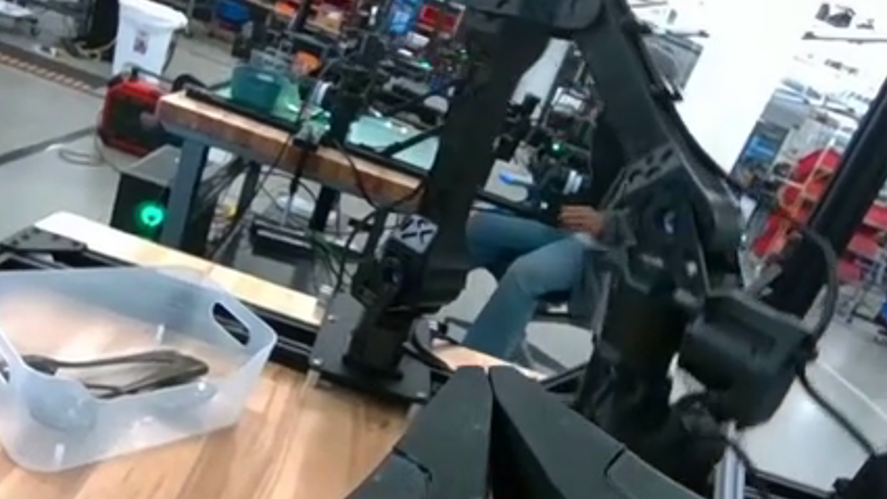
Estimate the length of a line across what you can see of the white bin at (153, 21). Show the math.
Real span ≈ 36.2 cm
Edges: (117, 33), (171, 40)
Span in the image = √((171 - 117)² + (40 - 33)²) = 54 px
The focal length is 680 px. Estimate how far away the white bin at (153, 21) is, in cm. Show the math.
Depth = focal length × real span / span in the image = 680 × 36.2 / 54 = 455.9 cm
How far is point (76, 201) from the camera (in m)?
2.918
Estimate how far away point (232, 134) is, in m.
1.613
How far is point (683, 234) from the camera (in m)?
0.457
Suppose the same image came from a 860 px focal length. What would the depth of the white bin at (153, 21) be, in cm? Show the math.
Depth = focal length × real span / span in the image = 860 × 36.2 / 54 = 576.5 cm
